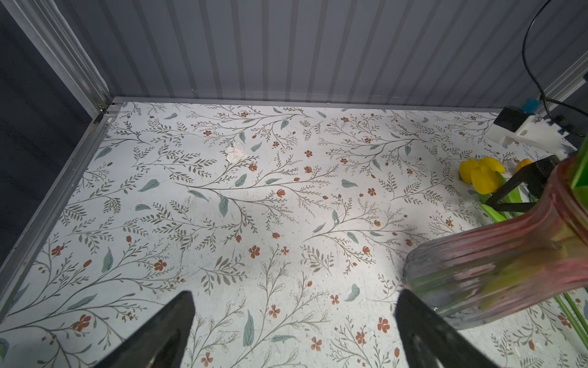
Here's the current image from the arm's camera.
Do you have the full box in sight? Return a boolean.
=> False
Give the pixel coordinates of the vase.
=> (x=508, y=265)
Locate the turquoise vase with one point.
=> No turquoise vase in view, so I can't say.
